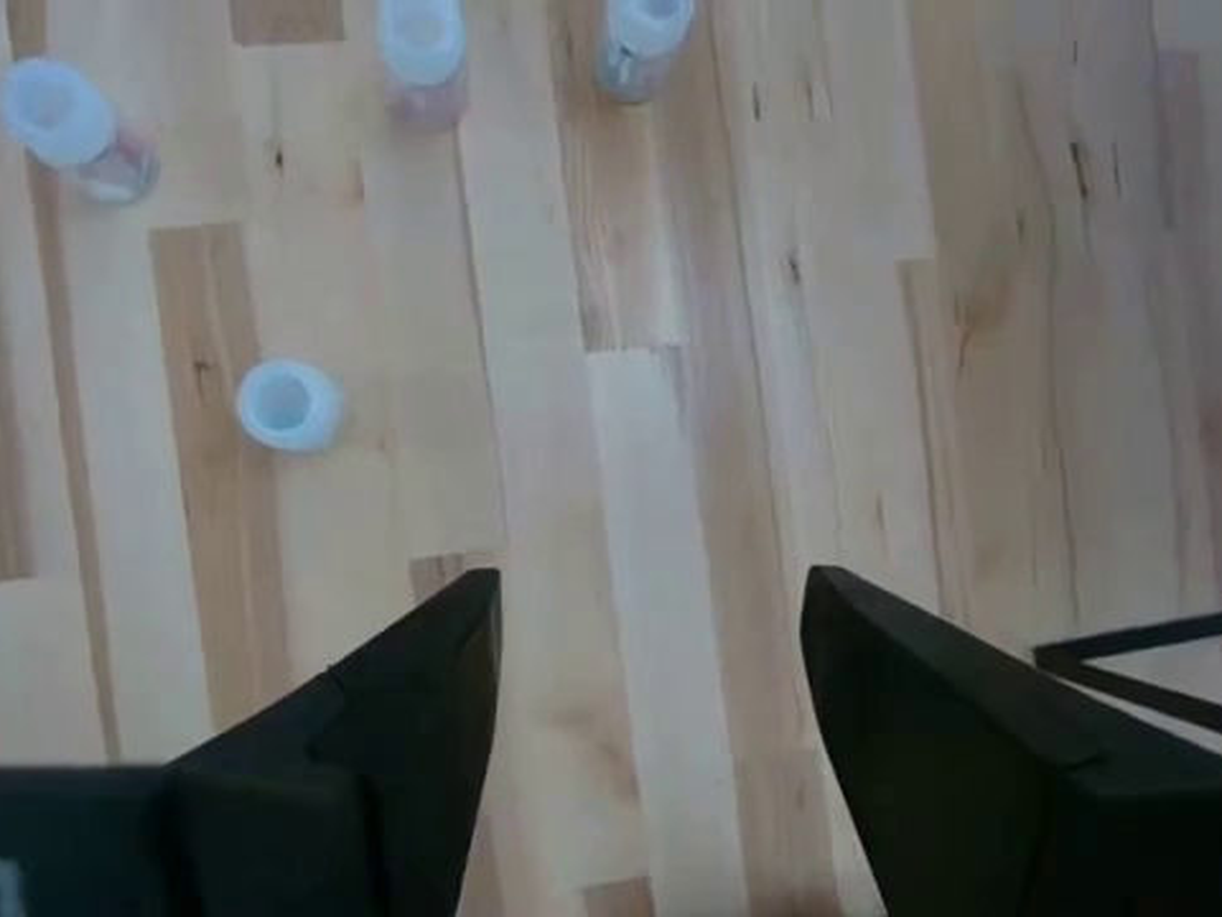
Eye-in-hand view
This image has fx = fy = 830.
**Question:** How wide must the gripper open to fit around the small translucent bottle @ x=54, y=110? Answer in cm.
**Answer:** around 3.3 cm

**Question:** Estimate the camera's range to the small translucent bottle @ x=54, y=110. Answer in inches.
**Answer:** around 11.3 in

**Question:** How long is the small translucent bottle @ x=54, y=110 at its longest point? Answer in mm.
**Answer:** around 65 mm

